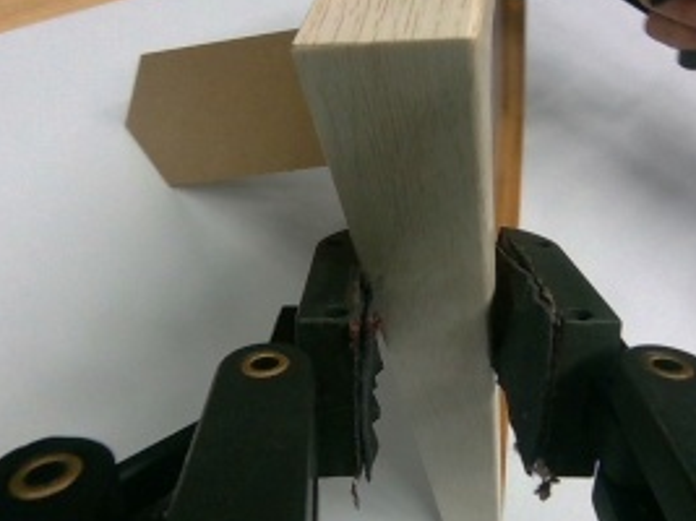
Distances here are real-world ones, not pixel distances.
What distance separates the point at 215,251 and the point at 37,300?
0.239ft

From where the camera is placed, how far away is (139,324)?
0.771 feet

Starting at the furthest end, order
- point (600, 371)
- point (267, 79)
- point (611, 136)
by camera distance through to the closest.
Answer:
point (611, 136)
point (267, 79)
point (600, 371)

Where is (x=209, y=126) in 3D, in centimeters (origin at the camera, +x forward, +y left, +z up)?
(25.6, 6.1, 6.0)

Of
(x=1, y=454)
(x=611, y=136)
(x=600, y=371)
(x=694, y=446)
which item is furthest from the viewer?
(x=611, y=136)

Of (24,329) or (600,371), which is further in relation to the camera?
(24,329)

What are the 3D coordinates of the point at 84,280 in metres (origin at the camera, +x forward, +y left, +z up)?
(0.242, 0.110, -0.008)

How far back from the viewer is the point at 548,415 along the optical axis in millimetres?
79

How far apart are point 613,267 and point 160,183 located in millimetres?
241

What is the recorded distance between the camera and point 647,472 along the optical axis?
6.0cm

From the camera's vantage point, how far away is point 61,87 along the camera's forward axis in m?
0.30

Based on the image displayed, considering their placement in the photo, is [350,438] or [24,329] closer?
[350,438]

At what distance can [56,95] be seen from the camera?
0.30m

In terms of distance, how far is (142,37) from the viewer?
33.9 cm

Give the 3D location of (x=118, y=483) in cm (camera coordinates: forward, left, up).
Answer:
(6.0, 2.4, -2.3)

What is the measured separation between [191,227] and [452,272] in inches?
7.87

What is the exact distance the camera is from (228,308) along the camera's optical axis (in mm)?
246

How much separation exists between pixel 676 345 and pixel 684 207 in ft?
0.36

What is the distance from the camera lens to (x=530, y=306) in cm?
8.4

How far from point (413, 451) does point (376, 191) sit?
0.17 m

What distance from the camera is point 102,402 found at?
8.47 inches

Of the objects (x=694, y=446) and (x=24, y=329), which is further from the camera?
(x=24, y=329)

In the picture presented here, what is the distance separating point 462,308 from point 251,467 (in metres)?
0.05
